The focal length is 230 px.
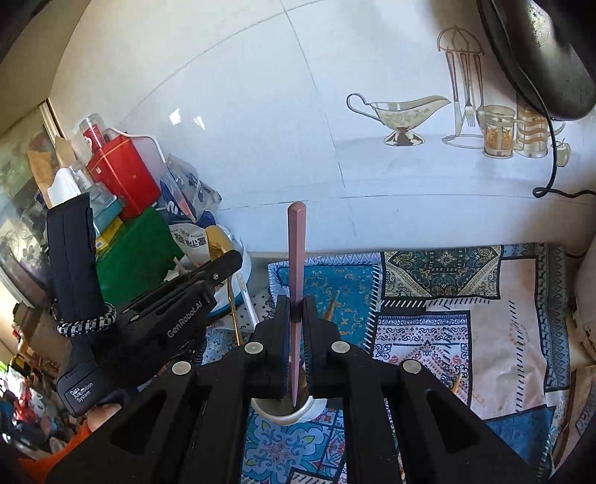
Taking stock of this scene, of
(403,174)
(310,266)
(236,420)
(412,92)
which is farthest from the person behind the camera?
(310,266)

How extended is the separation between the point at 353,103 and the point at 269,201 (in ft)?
0.754

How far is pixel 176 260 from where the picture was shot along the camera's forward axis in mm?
477

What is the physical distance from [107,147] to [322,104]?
1.466 feet

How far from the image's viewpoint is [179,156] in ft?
1.303

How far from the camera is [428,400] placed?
0.050m

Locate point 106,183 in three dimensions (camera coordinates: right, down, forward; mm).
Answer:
(-426, -144, 389)

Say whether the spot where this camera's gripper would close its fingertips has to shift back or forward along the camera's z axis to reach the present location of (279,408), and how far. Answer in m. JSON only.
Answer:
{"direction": "forward", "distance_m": 0.111}

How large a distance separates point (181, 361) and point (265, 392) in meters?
0.032

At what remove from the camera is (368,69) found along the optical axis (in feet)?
0.666

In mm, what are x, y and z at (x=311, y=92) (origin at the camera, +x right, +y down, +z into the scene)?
(27, -199, 249)

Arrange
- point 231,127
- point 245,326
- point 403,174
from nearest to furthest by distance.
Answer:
point 403,174
point 231,127
point 245,326

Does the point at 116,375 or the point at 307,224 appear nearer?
the point at 116,375

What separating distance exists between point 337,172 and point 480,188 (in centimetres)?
22.7

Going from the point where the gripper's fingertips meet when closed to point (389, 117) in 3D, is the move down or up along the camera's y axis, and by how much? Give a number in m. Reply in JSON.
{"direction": "up", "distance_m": 0.200}

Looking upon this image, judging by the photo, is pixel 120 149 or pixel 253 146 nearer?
pixel 253 146

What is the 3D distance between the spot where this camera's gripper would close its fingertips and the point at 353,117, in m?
0.253

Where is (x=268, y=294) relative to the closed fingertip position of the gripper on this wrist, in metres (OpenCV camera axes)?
(-0.050, 0.066, 0.353)

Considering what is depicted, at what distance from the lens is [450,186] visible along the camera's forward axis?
0.882 ft

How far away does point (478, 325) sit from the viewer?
0.275m

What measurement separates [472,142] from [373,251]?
26.5 centimetres

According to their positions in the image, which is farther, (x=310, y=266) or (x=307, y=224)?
(x=310, y=266)

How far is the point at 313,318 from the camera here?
98mm

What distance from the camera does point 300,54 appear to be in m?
0.213

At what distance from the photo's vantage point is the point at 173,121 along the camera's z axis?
33.9 cm

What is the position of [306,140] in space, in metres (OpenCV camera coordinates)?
(0.022, -0.152, 0.305)

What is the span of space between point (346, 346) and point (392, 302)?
348mm
